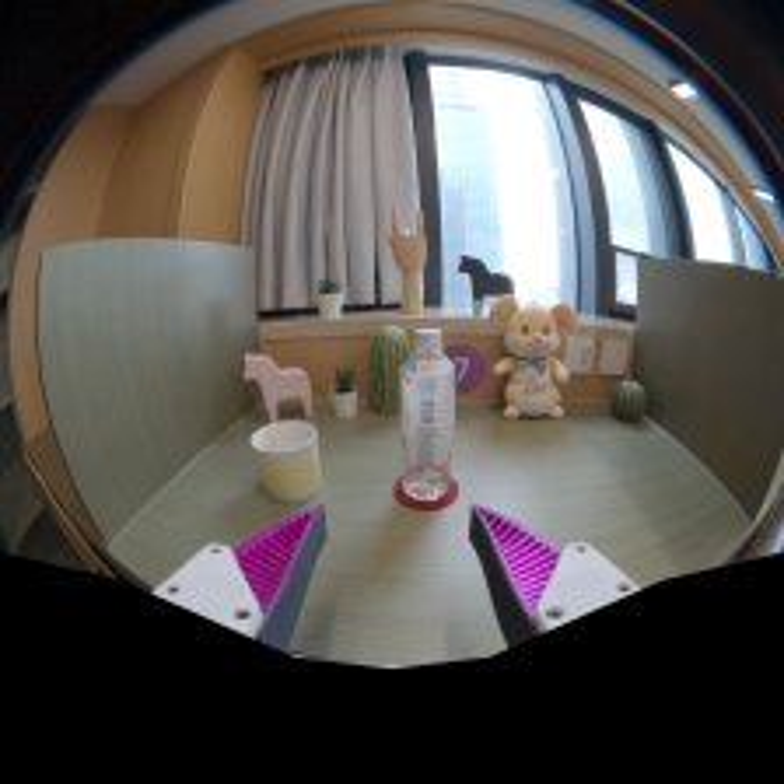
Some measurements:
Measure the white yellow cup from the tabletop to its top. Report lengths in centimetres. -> 8.7
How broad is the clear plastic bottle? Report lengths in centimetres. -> 5.6
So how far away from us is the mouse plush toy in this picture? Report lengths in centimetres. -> 59.1
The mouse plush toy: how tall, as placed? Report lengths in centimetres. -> 22.8
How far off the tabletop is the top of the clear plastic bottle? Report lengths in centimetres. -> 21.1
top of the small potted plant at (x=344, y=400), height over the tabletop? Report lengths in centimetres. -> 9.7
